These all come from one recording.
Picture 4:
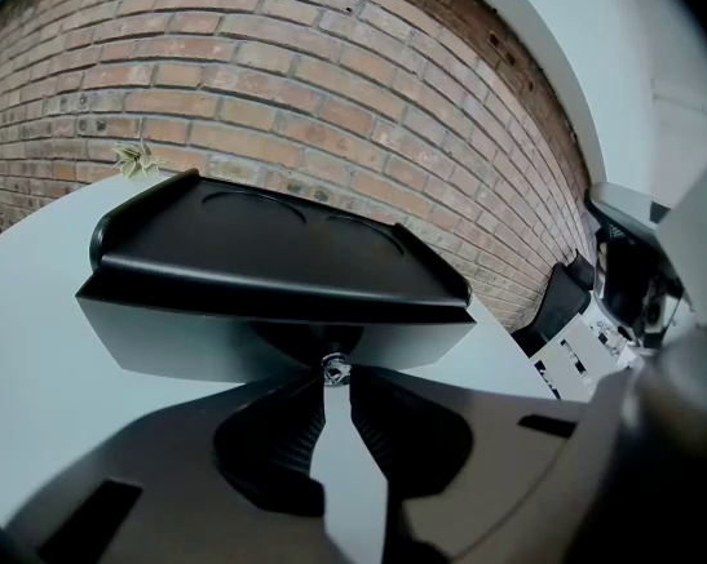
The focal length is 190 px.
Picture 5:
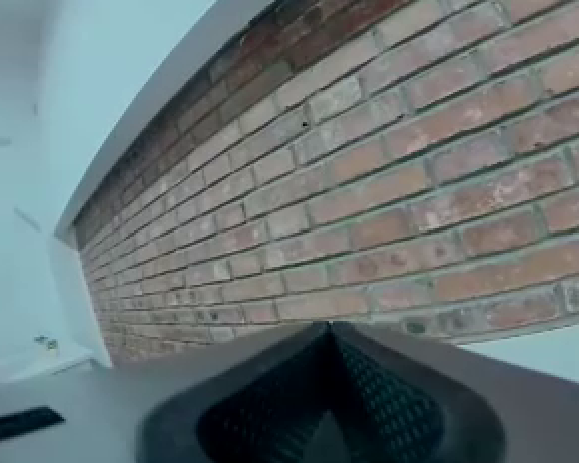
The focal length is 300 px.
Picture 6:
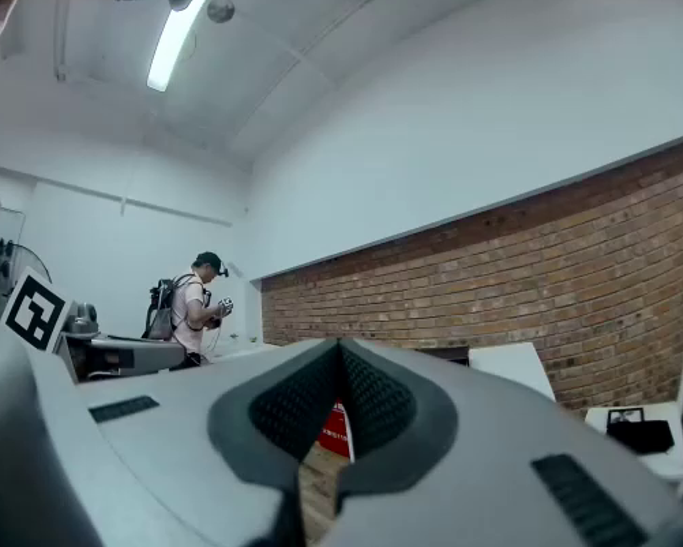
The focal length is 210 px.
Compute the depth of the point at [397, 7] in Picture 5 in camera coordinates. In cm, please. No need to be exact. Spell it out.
thirty-seven centimetres
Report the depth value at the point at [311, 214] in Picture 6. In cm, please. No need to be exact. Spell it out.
one hundred sixty-two centimetres
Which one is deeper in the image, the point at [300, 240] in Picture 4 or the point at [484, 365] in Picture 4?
the point at [484, 365] in Picture 4
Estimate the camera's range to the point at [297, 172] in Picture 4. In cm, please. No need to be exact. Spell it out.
thirty-five centimetres
